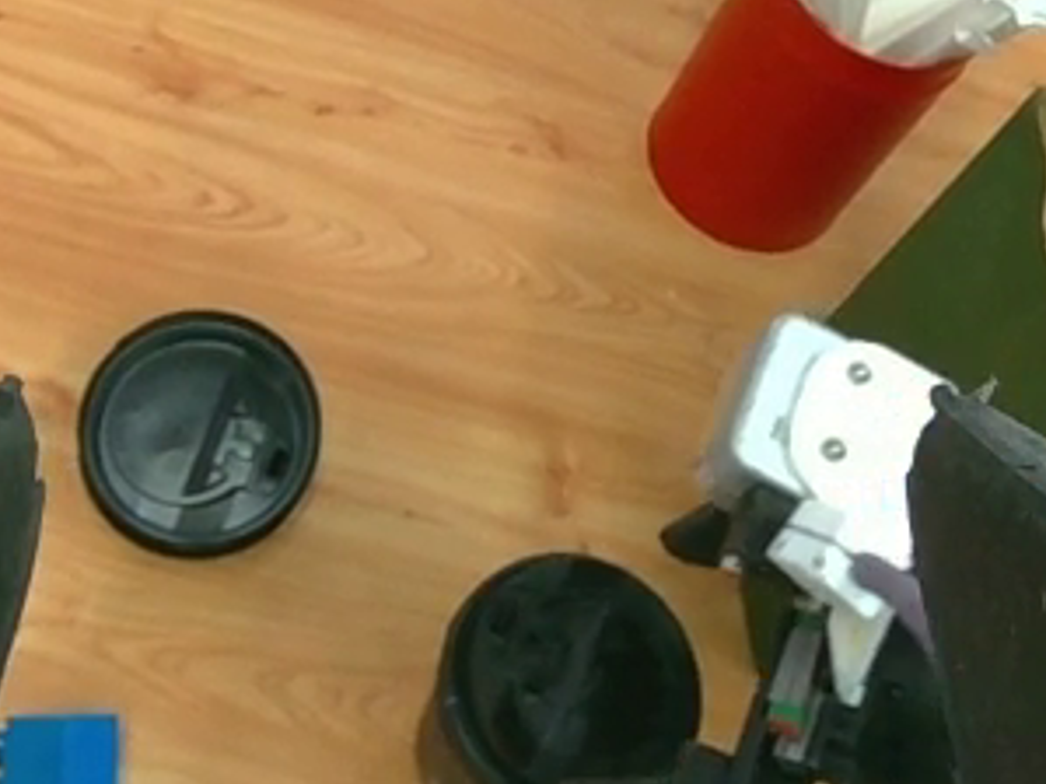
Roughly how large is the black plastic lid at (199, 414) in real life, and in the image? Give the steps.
True size ≈ 9.3 cm
Endpoints: (199, 313), (199, 554)
Size in pixels = 554 − 313 = 241 px
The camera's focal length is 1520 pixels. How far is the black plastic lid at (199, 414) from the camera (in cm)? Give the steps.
Depth = focal length × true size / size in pixels = 1520 × 9.3 / 241 = 58.7 cm
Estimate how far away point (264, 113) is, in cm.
71.8
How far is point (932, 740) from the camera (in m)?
0.357
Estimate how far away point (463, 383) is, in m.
0.671
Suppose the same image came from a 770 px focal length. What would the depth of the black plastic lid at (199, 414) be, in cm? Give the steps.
Depth = focal length × true size / size in pixels = 770 × 9.3 / 241 = 29.7 cm
